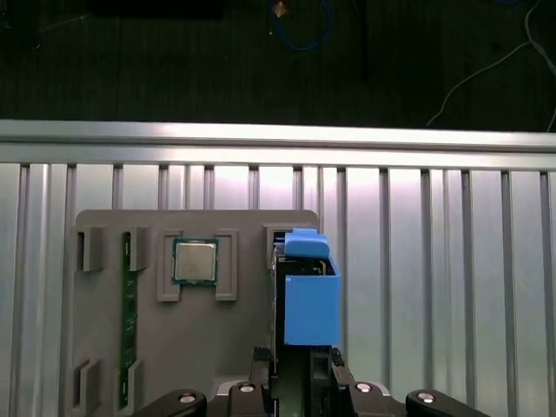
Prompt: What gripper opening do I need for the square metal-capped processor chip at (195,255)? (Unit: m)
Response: 0.035

